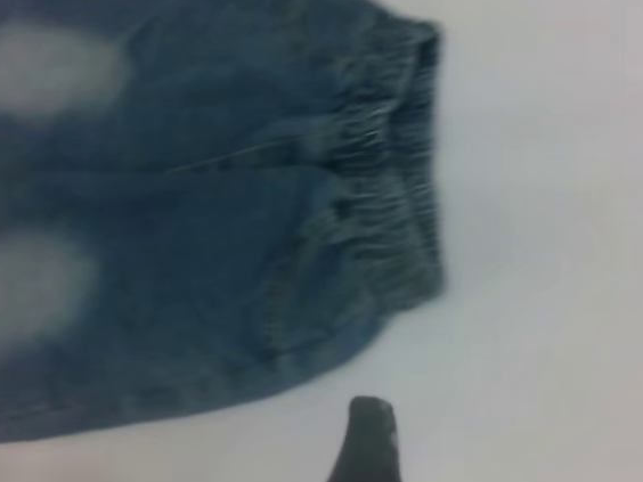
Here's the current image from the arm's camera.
Of pixel (595, 338) and the pants located at (182, 206), which is a longer way from the camera?

It's the pants located at (182, 206).

Give me the depth of the waistband located at (397, 186). Give it in inches.

Roughly 20.1 in from the viewpoint.

What distance is there between the pants located at (182, 206) and the waistband located at (397, 186)? Give it in inches.

Estimated: 6.5 in.

Find the distance between pixel (286, 362) and pixel (41, 101). Give it in inches.

approx 12.7 in

Given 7.2 in, is pixel (482, 418) nearer the camera than that? True or false?

False

